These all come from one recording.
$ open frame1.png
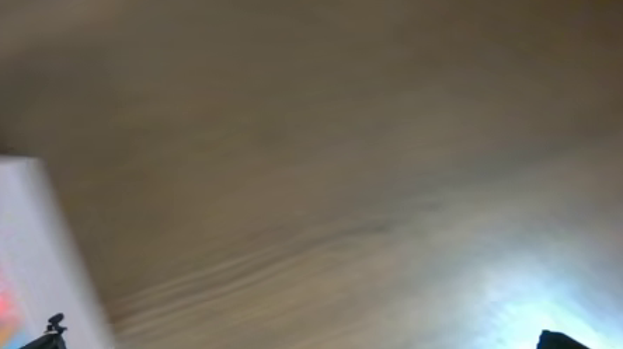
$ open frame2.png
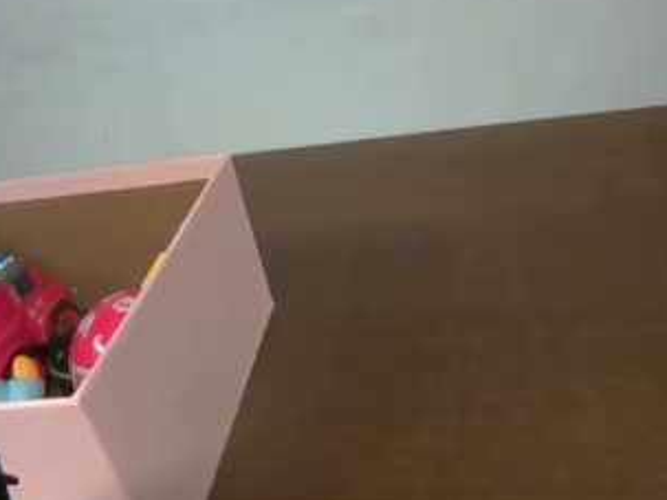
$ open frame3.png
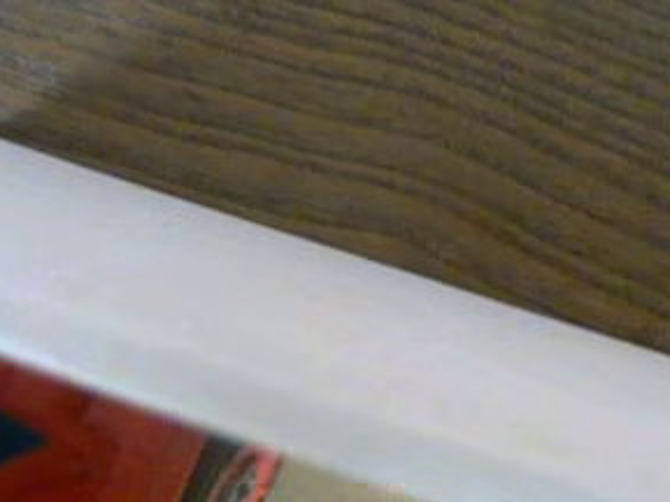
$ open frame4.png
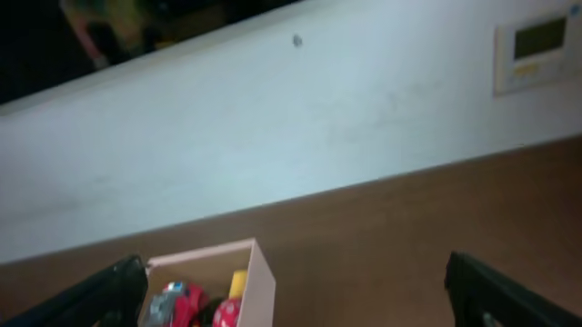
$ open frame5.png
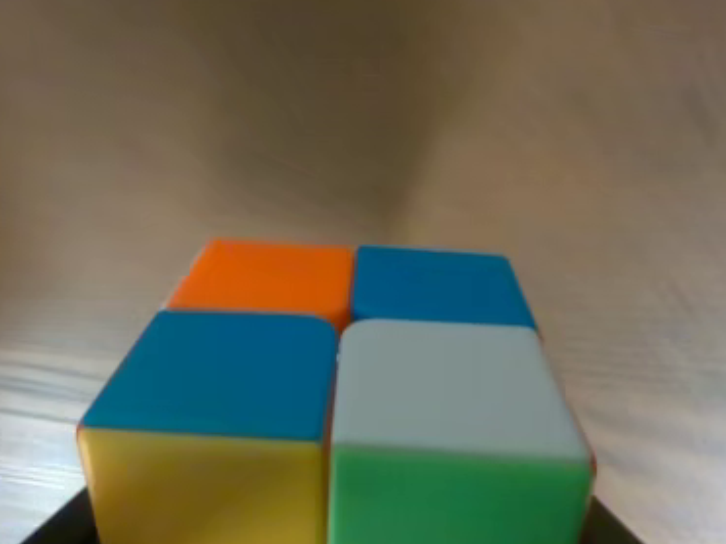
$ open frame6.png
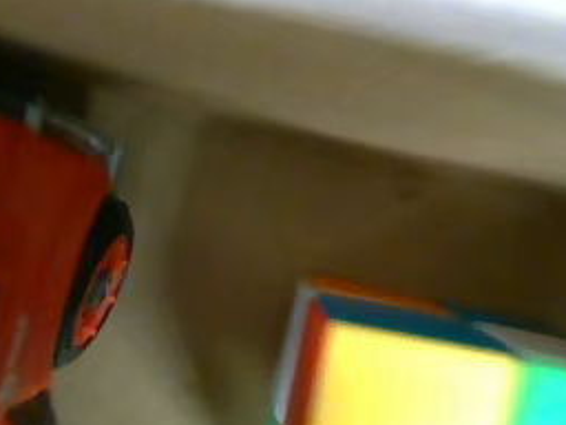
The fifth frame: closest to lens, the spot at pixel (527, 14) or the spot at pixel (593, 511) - The spot at pixel (593, 511)
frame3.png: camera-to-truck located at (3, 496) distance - 9cm
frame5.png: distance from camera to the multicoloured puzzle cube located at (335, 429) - 7cm
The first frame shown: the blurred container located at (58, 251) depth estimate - 38cm
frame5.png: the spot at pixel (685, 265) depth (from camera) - 15cm
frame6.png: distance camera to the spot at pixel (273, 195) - 15cm
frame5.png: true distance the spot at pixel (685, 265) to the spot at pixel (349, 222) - 8cm
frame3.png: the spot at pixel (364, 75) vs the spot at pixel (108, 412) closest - The spot at pixel (108, 412)
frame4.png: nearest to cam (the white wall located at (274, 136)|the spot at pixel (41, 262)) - The white wall located at (274, 136)
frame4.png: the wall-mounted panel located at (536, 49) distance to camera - 52cm
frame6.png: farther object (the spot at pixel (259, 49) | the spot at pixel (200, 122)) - The spot at pixel (200, 122)
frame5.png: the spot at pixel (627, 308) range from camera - 16cm
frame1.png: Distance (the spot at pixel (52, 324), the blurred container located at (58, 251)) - 7cm
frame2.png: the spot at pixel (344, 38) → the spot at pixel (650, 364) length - 38cm
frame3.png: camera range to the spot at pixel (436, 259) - 13cm
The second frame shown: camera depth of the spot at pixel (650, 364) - 34cm
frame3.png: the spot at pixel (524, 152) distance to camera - 13cm
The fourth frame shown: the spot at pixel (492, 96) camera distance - 57cm
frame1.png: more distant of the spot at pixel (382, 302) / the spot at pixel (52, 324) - The spot at pixel (382, 302)
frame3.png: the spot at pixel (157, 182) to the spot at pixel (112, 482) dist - 6cm
